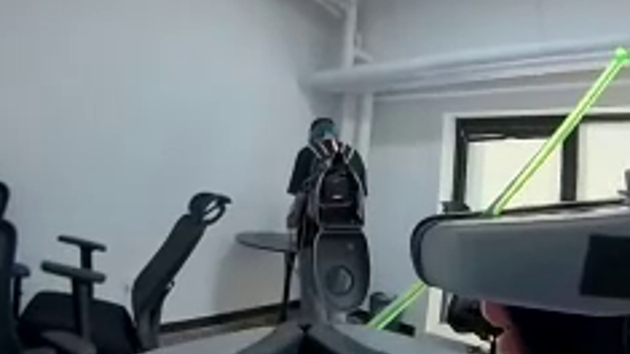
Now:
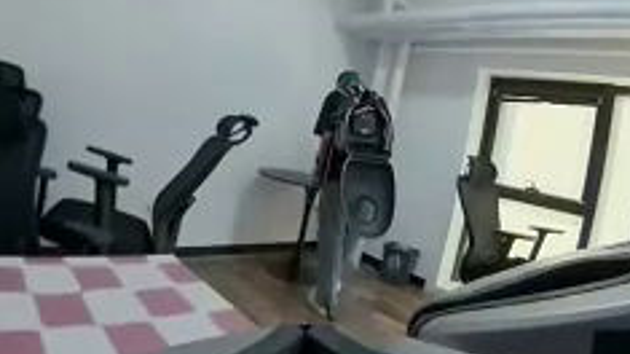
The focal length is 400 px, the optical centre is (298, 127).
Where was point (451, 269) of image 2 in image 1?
[438, 315]
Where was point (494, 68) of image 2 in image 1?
[458, 110]
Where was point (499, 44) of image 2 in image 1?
[461, 87]
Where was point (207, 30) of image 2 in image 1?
[171, 104]
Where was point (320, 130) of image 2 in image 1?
[294, 189]
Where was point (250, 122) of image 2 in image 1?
[223, 200]
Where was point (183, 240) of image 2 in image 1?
[165, 320]
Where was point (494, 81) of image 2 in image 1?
[460, 123]
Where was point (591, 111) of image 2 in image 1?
[557, 142]
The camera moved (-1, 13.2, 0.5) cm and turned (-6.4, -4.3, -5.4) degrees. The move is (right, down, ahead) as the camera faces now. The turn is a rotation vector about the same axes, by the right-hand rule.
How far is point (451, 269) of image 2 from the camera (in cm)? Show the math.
Match in image 1: (438, 315)
Lens distortion: too large to triangulate
Estimated depth ≈ 291.6 cm
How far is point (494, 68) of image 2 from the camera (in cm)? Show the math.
Match in image 1: (458, 110)
Lens distortion: too large to triangulate
Estimated depth ≈ 291.7 cm
